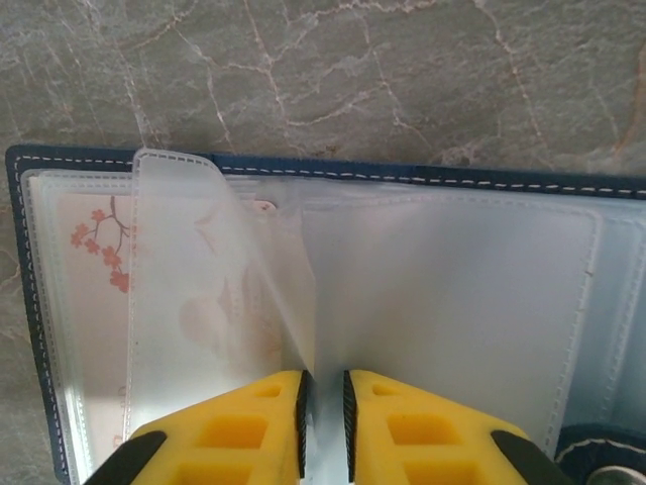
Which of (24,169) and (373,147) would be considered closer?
(373,147)

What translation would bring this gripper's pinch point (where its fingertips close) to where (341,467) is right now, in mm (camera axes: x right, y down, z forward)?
(3, 21, 4)

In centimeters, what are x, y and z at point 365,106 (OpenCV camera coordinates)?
(0.8, -2.7, 8.2)

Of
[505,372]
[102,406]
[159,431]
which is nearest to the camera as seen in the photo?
[159,431]

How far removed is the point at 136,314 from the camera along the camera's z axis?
99 mm

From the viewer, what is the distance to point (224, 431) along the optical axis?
0.071 meters

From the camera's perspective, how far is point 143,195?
0.091 meters

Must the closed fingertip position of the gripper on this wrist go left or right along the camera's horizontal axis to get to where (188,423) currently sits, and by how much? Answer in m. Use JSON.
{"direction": "left", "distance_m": 0.024}

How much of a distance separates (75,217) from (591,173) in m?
0.116

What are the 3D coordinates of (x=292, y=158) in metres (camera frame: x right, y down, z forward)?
(-0.008, -0.018, 0.087)

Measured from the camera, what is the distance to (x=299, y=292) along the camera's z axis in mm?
89

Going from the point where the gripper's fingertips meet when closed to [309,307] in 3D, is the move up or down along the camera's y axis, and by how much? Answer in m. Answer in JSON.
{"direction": "up", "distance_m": 0.020}

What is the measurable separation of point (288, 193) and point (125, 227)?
0.135 feet

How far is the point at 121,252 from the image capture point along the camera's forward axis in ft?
0.316

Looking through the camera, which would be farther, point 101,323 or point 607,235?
point 101,323

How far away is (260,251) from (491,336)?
5.3 centimetres

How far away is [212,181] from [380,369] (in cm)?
5.7

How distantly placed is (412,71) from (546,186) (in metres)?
0.035

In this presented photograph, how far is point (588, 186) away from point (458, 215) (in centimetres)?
2.5

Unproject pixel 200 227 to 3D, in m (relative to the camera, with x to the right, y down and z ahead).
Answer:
(-0.029, -0.003, 0.089)

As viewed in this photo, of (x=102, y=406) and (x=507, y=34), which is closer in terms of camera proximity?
(x=507, y=34)

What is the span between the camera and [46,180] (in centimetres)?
9.8

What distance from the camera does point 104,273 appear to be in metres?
0.099

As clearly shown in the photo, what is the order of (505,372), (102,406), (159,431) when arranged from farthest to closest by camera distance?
(102,406), (505,372), (159,431)

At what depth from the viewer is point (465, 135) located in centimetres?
7.8

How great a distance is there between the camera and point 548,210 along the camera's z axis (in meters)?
0.076

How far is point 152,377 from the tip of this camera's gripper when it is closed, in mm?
47
